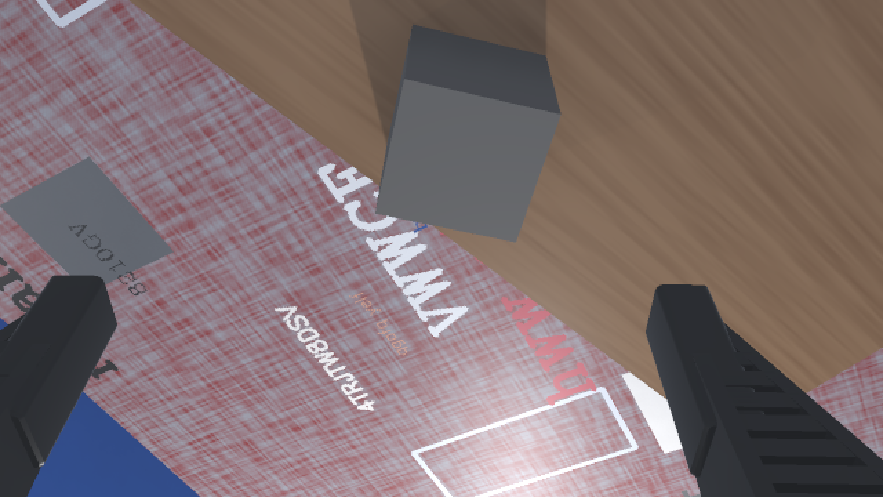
Q: left or right of the gripper, the block seen at (468, 134)?
A: Right
Q: Is the gripper going to be short of the block seen at (468, 134) even after moving 60 millimeters in the direction it points? Answer yes or no.
A: Yes
Q: Robot, how far forward along the tool axis is pixel (500, 245) from your fingertips, in millimetres?
A: Around 168 millimeters
Q: Pixel (500, 245) is to the right of the end effector, true? Answer yes or no.
A: Yes
Q: Along the direction of approach, how far does pixel (769, 222) lie ahead of the tips, in millimetres?
A: Around 166 millimeters
